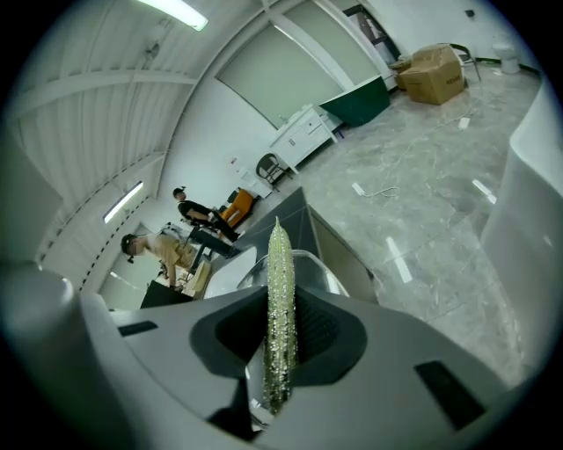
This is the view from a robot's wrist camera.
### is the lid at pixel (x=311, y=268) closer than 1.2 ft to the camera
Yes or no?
Yes.

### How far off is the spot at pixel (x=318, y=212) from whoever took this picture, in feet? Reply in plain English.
4.8 ft, roughly.

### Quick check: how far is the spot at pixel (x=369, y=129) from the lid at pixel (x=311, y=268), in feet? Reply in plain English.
About 7.8 ft apart.

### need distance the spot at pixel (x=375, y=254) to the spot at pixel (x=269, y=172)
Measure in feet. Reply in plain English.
approx 8.2 ft

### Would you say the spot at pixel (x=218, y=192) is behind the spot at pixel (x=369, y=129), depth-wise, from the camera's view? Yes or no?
Yes.

